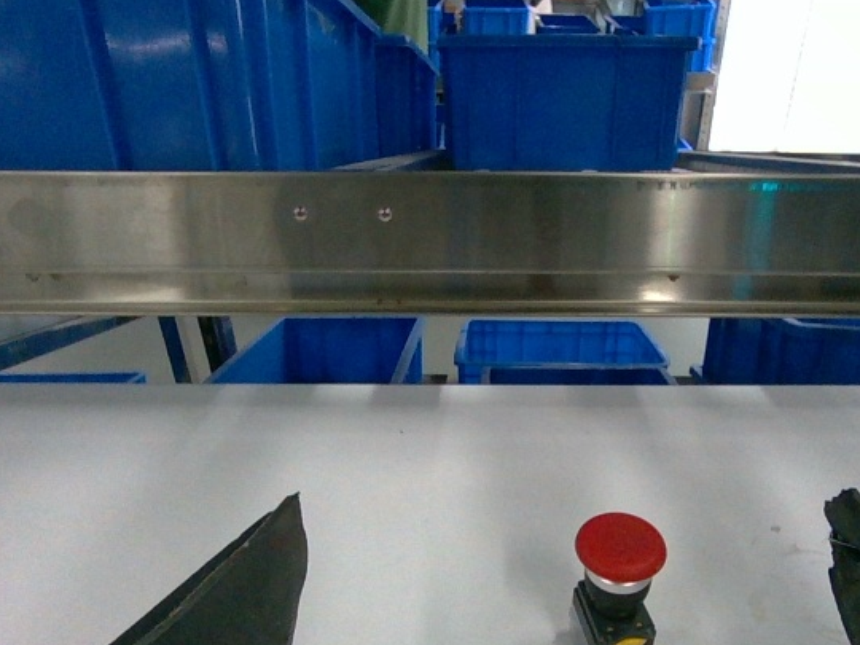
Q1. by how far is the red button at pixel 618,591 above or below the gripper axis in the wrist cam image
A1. Should be 13.7 cm down.

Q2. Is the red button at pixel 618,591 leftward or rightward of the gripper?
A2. Right for the red button at pixel 618,591.

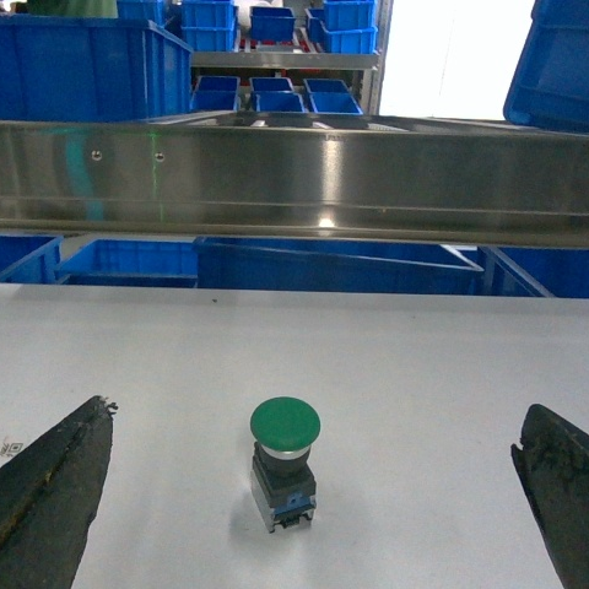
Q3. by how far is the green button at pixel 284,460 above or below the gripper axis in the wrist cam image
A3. Should be 13.1 cm down.

